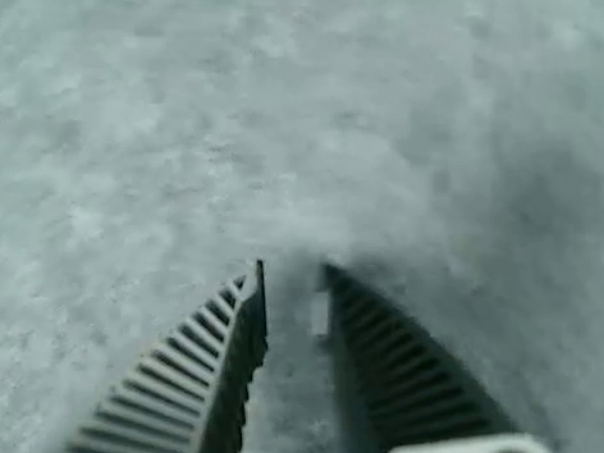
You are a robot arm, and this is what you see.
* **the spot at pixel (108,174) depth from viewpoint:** 13.2 centimetres.
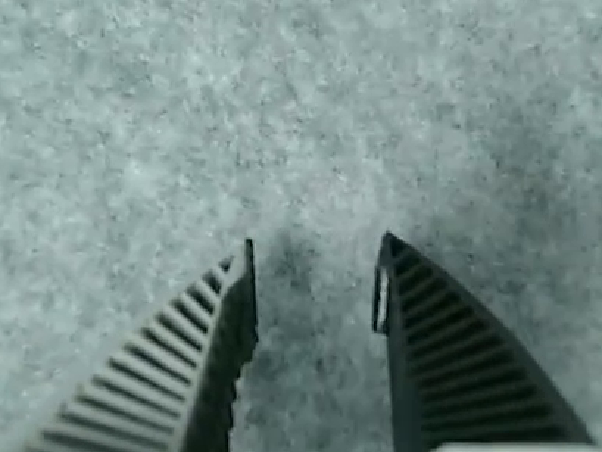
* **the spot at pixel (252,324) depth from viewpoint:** 12.5 centimetres.
